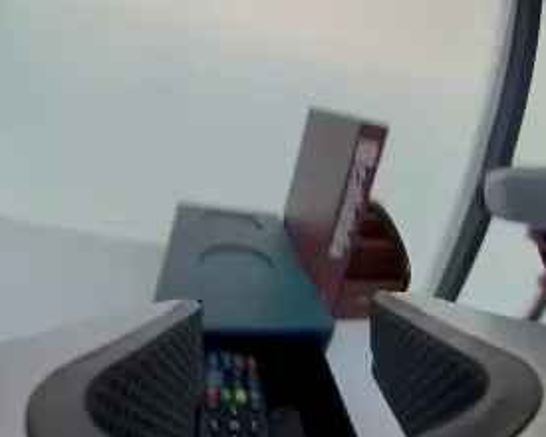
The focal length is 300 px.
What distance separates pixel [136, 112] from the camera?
66.8 centimeters

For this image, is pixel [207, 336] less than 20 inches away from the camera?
yes

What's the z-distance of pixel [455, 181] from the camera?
92.2 centimeters

